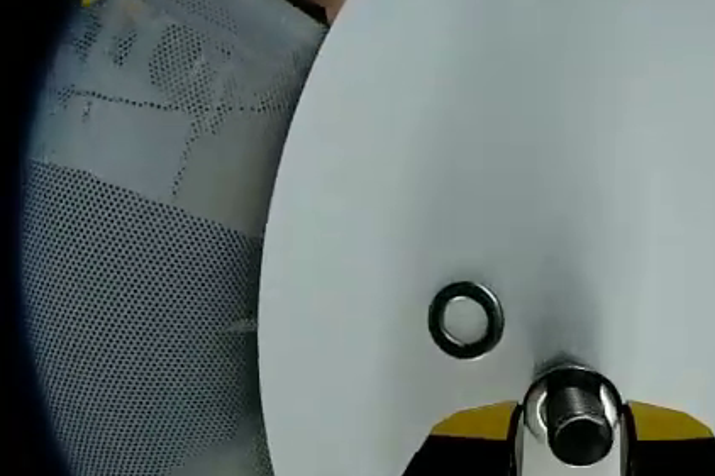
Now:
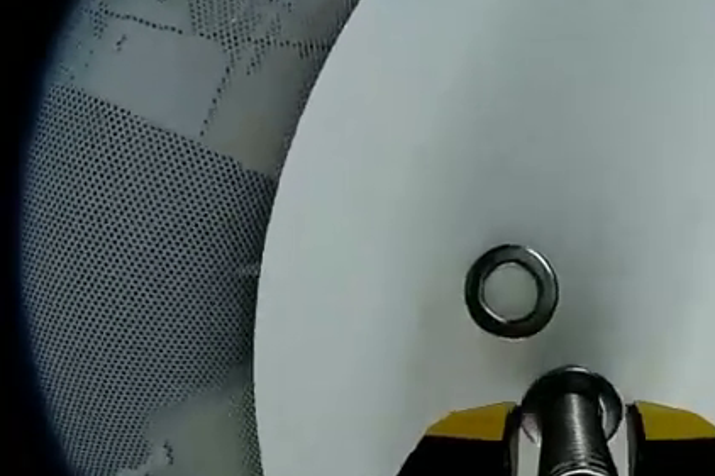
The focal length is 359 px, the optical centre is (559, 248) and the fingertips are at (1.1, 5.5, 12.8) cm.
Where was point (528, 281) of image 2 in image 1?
[478, 309]
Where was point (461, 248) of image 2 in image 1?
[423, 282]
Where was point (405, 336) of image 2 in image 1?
[387, 364]
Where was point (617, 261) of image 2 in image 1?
[571, 276]
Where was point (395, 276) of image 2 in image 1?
[372, 315]
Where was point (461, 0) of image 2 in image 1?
[399, 59]
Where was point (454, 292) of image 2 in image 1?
[421, 322]
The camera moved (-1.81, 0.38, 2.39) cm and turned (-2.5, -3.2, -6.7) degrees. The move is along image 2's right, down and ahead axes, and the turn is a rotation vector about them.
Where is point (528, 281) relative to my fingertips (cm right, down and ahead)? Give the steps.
In image 1: (478, 309)
Lens distortion: too large to triangulate
Depth by eye ≈ 14.0 cm
Right of the camera = (x - centre x) · depth / focal length = (528 - 559) · 14.0 / 359 = -1.2 cm
Down from the camera = (y - centre y) · depth / focal length = (281 - 248) · 14.0 / 359 = 1.3 cm
From the fingertips = (right, down, depth) - fingertips = (-1.2, 1.3, 14.0) - (1.1, 5.5, 12.8) = (-2.3, -4.2, 1.2) cm
Between the fingers? no
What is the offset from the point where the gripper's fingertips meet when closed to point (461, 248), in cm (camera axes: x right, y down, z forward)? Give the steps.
In image 1: (423, 282)
Lens distortion: too large to triangulate
Depth by eye ≈ 14.0 cm
Right of the camera = (x - centre x) · depth / focal length = (461 - 559) · 14.0 / 359 = -3.8 cm
Down from the camera = (y - centre y) · depth / focal length = (248 - 248) · 14.0 / 359 = 0.0 cm
From the fingertips = (right, down, depth) - fingertips = (-3.8, 0.0, 14.0) - (1.1, 5.5, 12.8) = (-4.9, -5.5, 1.2) cm
Between the fingers? no
